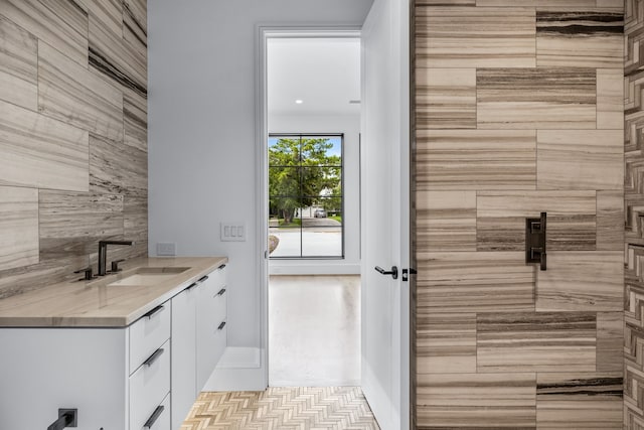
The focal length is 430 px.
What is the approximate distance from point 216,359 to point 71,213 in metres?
1.12

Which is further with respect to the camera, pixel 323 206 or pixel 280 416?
pixel 323 206

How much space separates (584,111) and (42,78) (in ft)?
7.73

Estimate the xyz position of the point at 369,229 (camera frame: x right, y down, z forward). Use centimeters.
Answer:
(29, 9, 261)

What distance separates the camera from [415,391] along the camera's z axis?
2014mm

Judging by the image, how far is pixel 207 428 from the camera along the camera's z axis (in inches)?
92.7

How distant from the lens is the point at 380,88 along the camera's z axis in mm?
2283

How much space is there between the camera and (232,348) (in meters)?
2.82

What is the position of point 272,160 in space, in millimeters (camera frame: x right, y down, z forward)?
(-932, -1016, 8070)

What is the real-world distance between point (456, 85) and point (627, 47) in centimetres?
82

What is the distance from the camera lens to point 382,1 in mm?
2148

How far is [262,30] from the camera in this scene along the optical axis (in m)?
2.78

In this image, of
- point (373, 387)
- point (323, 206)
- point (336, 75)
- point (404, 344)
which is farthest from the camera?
point (323, 206)

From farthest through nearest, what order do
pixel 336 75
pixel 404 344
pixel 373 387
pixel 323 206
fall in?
pixel 323 206 → pixel 336 75 → pixel 373 387 → pixel 404 344

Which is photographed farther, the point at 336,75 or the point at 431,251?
the point at 336,75

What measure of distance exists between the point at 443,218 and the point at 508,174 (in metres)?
0.37

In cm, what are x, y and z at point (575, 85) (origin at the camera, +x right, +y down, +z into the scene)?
(119, -61, 202)

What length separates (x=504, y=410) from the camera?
2.01 metres

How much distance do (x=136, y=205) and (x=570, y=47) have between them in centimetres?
247

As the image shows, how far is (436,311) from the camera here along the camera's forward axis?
6.58 ft

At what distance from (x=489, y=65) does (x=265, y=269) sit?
1761mm

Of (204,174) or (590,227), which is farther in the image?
(204,174)

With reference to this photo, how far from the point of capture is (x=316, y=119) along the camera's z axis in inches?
308
